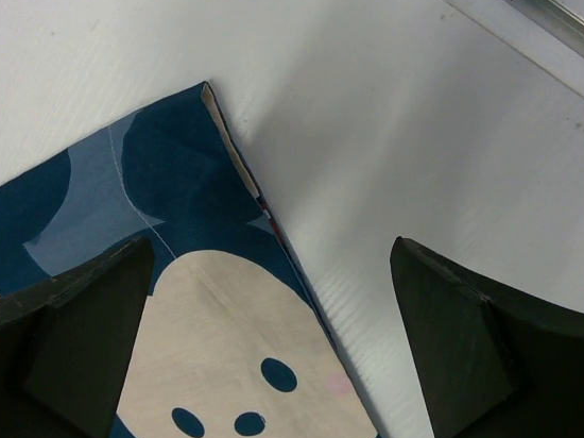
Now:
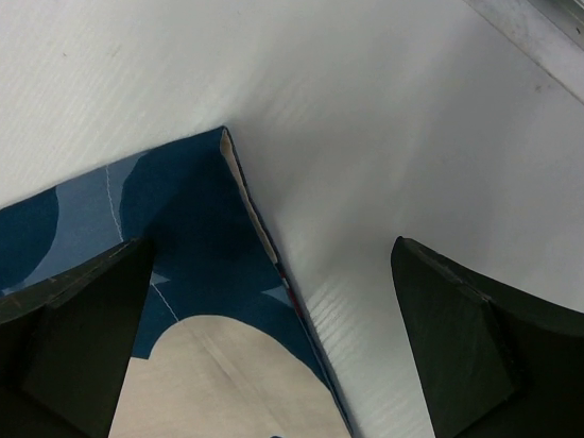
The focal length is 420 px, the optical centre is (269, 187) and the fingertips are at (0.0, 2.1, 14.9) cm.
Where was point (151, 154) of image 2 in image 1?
[145, 111]
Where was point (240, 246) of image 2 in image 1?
[224, 184]
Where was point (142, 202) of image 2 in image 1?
[139, 151]
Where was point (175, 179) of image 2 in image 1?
[165, 129]
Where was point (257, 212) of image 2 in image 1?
[238, 151]
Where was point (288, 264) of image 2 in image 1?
[267, 196]
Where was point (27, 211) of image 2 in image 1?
[44, 172]
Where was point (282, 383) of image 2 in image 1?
[271, 307]
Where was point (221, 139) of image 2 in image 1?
[202, 92]
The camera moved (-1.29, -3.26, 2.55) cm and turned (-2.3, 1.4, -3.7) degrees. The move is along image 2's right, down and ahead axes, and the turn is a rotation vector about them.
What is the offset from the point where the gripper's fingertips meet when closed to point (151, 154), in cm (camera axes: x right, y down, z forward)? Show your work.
Match in image 1: (145, 111)
Lens distortion: small
Corrected for the turn = (145, 111) rotated by (2.3, -1.4, 3.7) degrees = (138, 84)
Parallax in y = 84 − 154 = -70 px
Pixels from centre = 84 − 187 = -103 px
Depth = (focal length × move down − pixels from centre × move ahead) / parallax = (420 × (-3.26) − (-103) × 2.55) / (-70) = (-1369.2 − (-262.65)) / (-70) = -1106.55 / (-70) = 15.8 cm
Right of the camera = (x − centre x) × depth / focal length = (151 − 269) × 15.8 / 420 = -4.4 cm
Down from the camera = (y − centre y) × depth / focal length = (154 − 187) × 15.8 / 420 = -1.2 cm
Offset = (right, down, depth) − fingertips = (-4.4, -1.2, 15.8) − (0.0, 2.1, 14.9) = (-4.4, -3.3, 0.9) cm
Between the fingers? no
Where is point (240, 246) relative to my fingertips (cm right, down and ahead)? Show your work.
Match in image 1: (224, 184)
Lens distortion: small
Corrected for the turn = (224, 184) rotated by (2.3, -1.4, 3.7) degrees = (214, 164)
Parallax in y = 164 − 246 = -82 px
Pixels from centre = 164 − 187 = -23 px
Depth = (focal length × move down − pixels from centre × move ahead) / parallax = (420 × (-3.26) − (-23) × 2.55) / (-82) = (-1369.2 − (-58.65)) / (-82) = -1310.55 / (-82) = 16.0 cm
Right of the camera = (x − centre x) × depth / focal length = (240 − 269) × 16.0 / 420 = -1.1 cm
Down from the camera = (y − centre y) × depth / focal length = (246 − 187) × 16.0 / 420 = 2.2 cm
Offset = (right, down, depth) − fingertips = (-1.1, 2.2, 16.0) − (0.0, 2.1, 14.9) = (-1.1, 0.1, 1.1) cm
Between the fingers? maybe
